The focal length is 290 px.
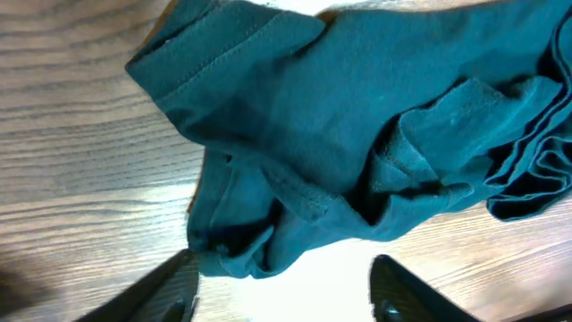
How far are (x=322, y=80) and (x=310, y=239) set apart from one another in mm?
110

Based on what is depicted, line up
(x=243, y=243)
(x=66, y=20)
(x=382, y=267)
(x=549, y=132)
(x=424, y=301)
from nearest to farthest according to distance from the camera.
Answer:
(x=424, y=301) → (x=382, y=267) → (x=66, y=20) → (x=243, y=243) → (x=549, y=132)

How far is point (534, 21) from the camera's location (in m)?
0.170

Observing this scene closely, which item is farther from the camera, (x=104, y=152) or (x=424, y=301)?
(x=104, y=152)

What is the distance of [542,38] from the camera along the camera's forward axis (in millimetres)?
180

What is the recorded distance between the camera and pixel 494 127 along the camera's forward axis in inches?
7.29

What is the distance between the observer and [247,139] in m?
0.156

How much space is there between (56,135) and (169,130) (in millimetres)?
51

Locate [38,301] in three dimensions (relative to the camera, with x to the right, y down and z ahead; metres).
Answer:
(-0.163, 0.092, 0.189)

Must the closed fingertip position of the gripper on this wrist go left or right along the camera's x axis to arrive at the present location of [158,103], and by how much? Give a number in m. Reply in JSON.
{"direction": "left", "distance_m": 0.060}

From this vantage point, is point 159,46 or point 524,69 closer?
point 159,46

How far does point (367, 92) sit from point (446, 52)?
0.163ft

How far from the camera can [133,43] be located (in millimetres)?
126

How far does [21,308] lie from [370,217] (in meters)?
0.235

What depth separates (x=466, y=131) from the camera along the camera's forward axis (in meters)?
0.188

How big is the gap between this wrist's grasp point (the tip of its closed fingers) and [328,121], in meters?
0.089

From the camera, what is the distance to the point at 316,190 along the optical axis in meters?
0.164

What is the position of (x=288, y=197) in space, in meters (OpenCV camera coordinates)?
(0.001, 0.020, 0.164)

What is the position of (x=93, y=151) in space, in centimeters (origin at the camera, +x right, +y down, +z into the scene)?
(-9.8, -0.5, 14.6)

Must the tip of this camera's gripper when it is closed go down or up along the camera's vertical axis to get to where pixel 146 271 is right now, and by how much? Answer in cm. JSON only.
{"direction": "down", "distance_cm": 4.2}

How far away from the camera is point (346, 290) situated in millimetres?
284

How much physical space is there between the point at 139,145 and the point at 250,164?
0.192ft

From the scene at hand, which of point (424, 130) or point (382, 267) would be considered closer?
point (382, 267)

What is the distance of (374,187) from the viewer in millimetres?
185

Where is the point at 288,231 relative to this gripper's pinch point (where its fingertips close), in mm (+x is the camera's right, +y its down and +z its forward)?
(2, 12, 95)

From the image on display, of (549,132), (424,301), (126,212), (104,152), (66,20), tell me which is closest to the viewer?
(424,301)

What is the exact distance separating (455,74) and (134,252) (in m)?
0.229
